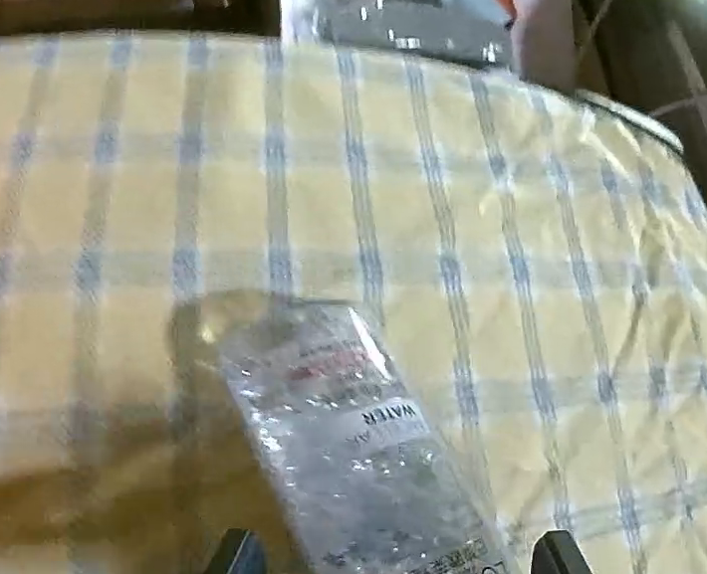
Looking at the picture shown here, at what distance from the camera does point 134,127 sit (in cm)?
20.0

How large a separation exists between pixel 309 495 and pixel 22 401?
0.292ft

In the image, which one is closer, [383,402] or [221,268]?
[383,402]

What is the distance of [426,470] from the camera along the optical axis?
4.98 inches

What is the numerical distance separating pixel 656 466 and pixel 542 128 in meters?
0.15

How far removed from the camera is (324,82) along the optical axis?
23.3 centimetres

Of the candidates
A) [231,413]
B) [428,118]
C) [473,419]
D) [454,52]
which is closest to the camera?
[231,413]

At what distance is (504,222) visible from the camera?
0.23 metres

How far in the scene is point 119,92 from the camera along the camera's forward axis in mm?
205

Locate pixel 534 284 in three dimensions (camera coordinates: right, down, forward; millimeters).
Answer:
(66, -2, 220)

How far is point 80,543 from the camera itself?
0.456ft

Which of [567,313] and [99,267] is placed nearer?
[99,267]

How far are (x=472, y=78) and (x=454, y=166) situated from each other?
0.06 m

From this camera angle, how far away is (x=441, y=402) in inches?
7.34

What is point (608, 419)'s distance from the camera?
0.662 ft

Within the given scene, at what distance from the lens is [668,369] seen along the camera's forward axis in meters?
0.22

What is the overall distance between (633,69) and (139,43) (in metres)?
0.52

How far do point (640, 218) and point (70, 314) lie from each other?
232 mm

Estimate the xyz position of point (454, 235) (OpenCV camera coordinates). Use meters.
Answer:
(0.036, -0.019, 0.217)

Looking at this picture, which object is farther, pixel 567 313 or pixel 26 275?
pixel 567 313

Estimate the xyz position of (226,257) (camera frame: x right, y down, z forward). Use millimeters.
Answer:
(-39, -10, 188)

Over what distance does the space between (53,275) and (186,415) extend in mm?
60

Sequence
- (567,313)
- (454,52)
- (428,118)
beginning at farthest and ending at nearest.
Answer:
(454,52) > (428,118) > (567,313)
